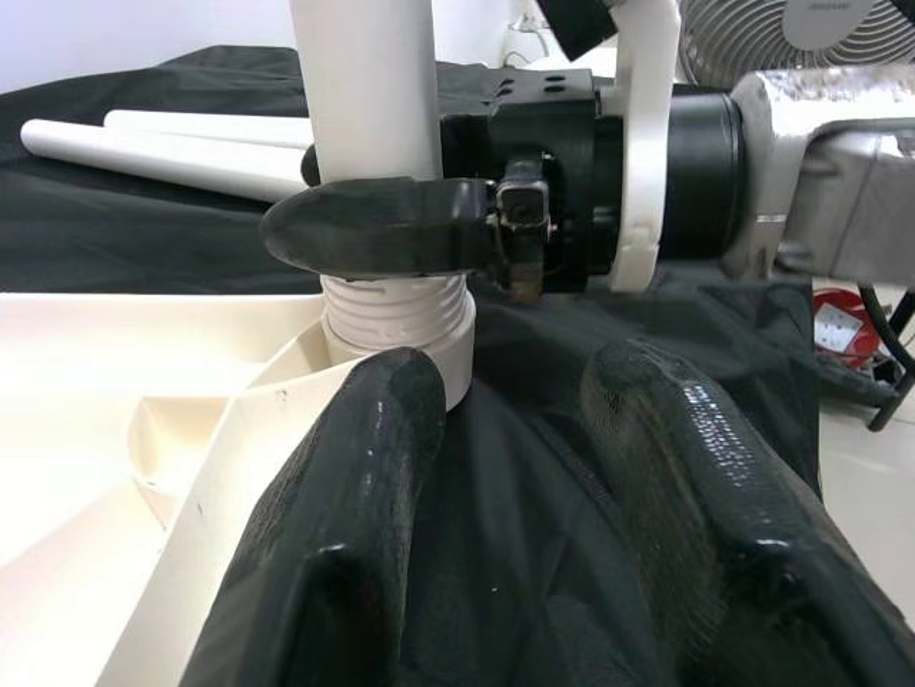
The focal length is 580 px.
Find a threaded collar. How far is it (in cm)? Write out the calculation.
Position in the image: (393, 308)
Endpoints: (325, 314), (465, 312)
Size in pixels = √((465 − 325)² + (314 − 312)²) = 140 px
Actual size ≈ 4.3 cm
Distance = focal length × actual size / size in pixels = 580 × 4.3 / 140 = 17.8 cm
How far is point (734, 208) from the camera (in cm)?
14.4
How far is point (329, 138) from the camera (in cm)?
14.4
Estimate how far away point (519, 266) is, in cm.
14.5
